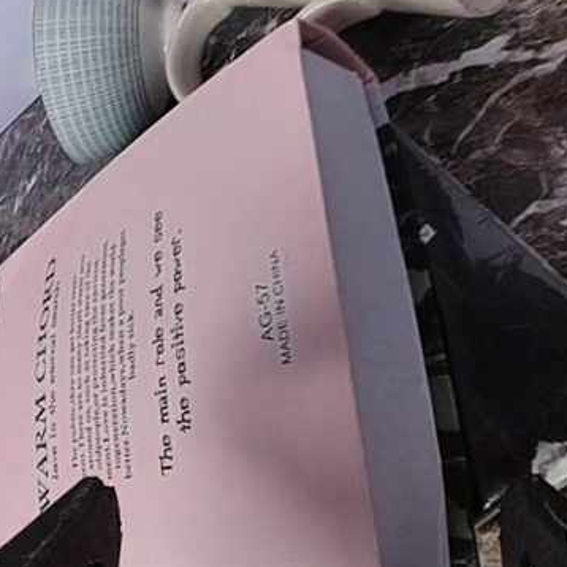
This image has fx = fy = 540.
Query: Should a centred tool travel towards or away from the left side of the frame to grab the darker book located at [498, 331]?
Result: away from
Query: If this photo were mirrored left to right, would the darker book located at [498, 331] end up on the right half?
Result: no
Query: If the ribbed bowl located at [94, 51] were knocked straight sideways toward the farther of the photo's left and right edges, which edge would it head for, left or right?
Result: right
